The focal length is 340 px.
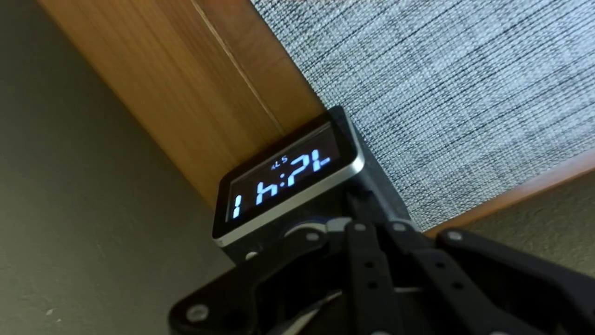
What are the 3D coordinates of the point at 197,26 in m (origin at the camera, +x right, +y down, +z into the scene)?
(-0.062, -0.086, 0.205)

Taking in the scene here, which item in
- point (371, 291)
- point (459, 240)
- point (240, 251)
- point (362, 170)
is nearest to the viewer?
point (371, 291)

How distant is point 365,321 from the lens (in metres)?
0.074

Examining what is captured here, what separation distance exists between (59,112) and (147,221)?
191 mm

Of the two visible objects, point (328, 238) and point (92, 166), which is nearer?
point (328, 238)

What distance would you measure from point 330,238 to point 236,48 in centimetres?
13.8

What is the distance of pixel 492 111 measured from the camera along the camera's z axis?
215 mm

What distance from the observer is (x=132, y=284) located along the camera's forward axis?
0.466 metres

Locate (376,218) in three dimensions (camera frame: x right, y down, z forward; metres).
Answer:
(0.031, 0.020, 0.138)

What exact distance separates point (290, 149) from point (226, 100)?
0.054 metres

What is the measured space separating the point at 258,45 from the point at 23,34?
1.353 feet

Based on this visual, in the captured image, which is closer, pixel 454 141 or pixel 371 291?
pixel 371 291

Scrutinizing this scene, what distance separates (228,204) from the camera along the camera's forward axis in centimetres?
21.4

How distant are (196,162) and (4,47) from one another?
0.353 meters

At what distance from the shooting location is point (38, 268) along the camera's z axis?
0.365m

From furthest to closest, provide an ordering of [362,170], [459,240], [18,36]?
[18,36]
[362,170]
[459,240]

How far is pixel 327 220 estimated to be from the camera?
0.183 metres

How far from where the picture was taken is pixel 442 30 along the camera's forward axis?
197mm

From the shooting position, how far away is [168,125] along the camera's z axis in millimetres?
234

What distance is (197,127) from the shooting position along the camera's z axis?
0.234 meters

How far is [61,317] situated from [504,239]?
0.463m

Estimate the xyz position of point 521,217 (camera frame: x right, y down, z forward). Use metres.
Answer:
(0.210, 0.046, 0.324)
